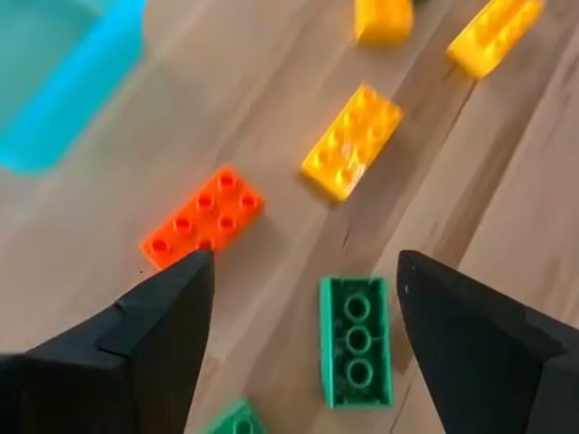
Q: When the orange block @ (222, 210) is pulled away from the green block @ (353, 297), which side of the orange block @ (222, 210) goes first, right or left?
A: left
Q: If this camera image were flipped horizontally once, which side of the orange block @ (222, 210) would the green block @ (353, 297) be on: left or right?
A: left
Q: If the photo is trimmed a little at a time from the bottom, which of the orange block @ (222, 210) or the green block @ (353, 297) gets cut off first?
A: the green block
